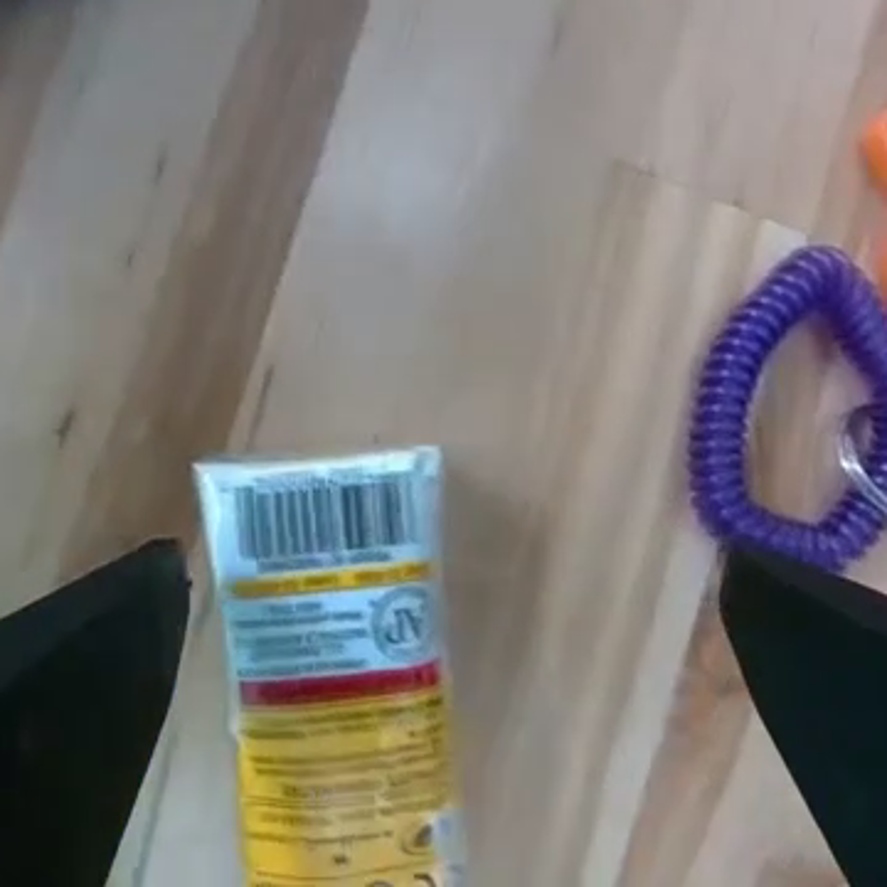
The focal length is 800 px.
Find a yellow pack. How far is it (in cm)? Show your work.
Position in the image: (321, 526)
Endpoints: (232, 679), (443, 667)
Apparent span = sqrt((443 - 232)**2 + (679 - 667)**2) = 211 px
Real span ~ 3.1 cm
Distance = focal length * real span / apparent span = 800 * 3.1 / 211 = 11.8 cm
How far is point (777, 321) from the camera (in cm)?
13.4
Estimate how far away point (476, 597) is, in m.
0.13
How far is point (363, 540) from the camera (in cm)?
11.4
